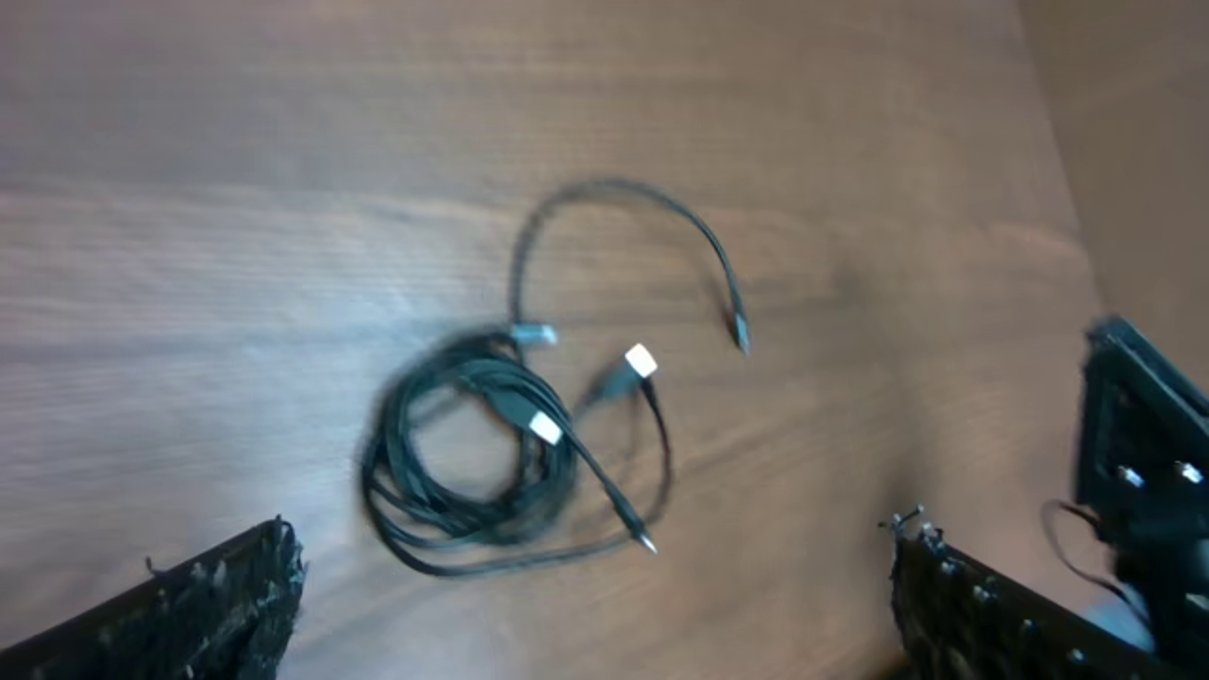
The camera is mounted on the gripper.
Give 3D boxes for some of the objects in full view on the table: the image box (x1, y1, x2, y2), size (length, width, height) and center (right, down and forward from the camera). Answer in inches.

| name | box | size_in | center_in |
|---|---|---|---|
| black USB cable | [361, 179, 750, 576] | [10.1, 6.7, 0.9] | [-0.6, 1.1, 14.4] |

